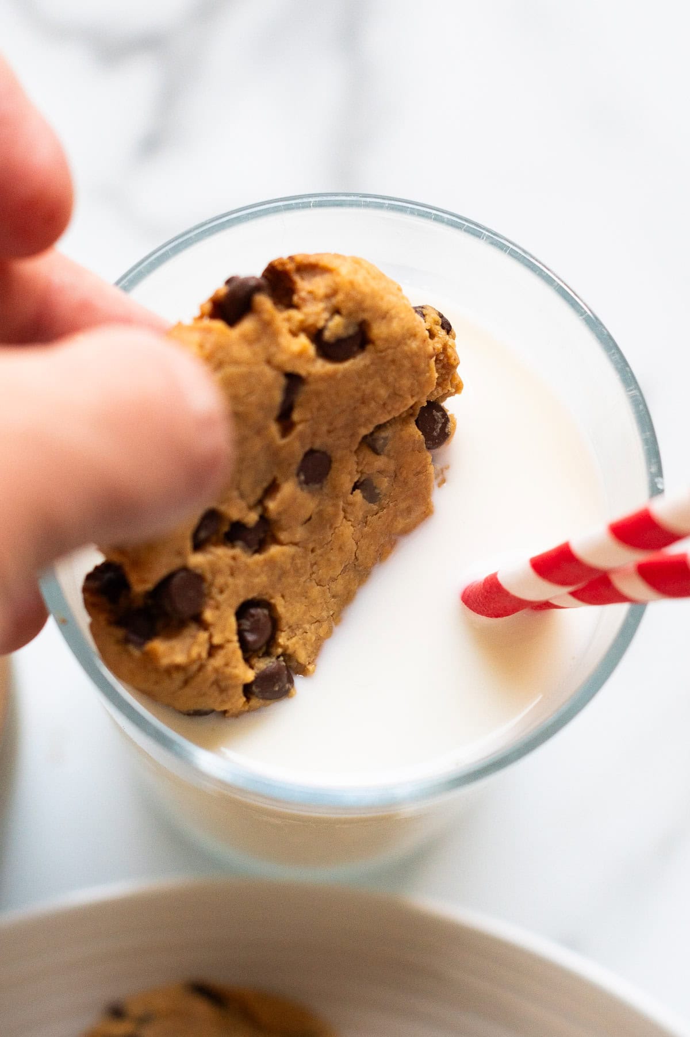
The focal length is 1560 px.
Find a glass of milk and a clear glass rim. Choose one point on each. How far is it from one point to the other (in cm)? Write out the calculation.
Glass of milk: pixel (407, 619), depth ≈ 21.3 cm
Clear glass rim: pixel (411, 786), depth ≈ 19.8 cm
Gap in the image plane ≈ 2.0 cm
Depth gap = 21.3 - 19.8 = 1.5 cm
Distance = √(gap in the image plane² + depth gap²) = √(2.0² + 1.5²) = 2.5 cm
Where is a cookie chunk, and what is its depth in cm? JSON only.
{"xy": [283, 484], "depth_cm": 19.3}
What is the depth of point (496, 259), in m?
0.229
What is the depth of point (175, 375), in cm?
15.5
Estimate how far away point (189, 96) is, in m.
0.272
